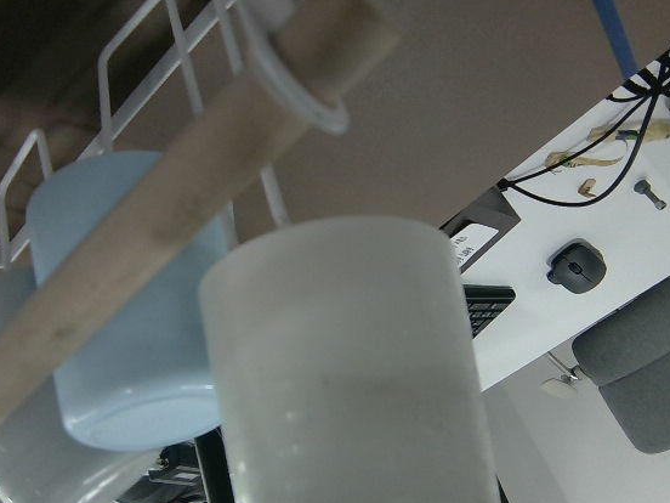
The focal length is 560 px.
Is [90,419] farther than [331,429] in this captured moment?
Yes

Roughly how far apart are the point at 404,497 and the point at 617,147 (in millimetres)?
601

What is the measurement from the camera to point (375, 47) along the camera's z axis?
0.258ft

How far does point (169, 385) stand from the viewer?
0.15m

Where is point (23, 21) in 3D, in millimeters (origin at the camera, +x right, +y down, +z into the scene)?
(-124, -92, 223)

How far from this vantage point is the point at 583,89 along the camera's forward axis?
1.204 ft

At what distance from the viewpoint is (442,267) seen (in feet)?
0.42

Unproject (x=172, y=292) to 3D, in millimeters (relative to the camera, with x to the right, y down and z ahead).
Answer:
(-47, 12, 163)

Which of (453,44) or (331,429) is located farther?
(453,44)

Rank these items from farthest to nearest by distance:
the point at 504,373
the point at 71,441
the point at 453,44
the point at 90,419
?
the point at 504,373, the point at 453,44, the point at 71,441, the point at 90,419

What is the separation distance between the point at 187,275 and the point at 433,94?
21.2cm

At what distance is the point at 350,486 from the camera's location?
105 mm

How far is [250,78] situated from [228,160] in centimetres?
1.3

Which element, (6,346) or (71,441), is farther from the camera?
(71,441)

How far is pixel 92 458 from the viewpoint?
184 mm

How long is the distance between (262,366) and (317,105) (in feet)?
0.18

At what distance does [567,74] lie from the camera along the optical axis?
352mm

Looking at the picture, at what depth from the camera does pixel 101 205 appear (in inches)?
6.78

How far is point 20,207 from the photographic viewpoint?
28.9 centimetres

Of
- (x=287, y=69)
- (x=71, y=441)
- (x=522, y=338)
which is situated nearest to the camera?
(x=287, y=69)

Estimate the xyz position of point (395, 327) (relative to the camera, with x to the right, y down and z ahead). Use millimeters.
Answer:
(12, 15, 113)

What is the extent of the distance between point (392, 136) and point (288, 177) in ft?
0.22

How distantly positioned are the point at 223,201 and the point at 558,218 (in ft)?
2.18
